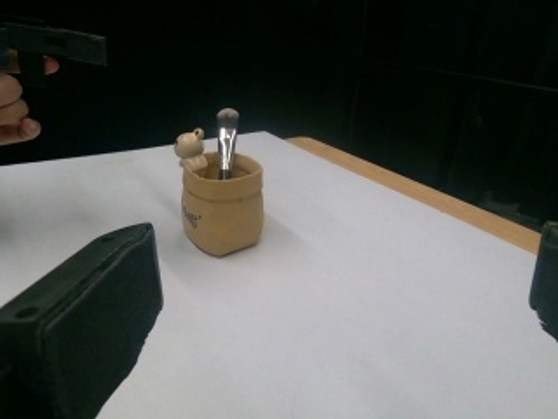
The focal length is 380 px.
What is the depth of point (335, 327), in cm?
28.3
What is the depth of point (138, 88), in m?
0.981
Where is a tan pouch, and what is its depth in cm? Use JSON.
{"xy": [222, 203], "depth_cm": 32.8}
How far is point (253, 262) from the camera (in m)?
0.349
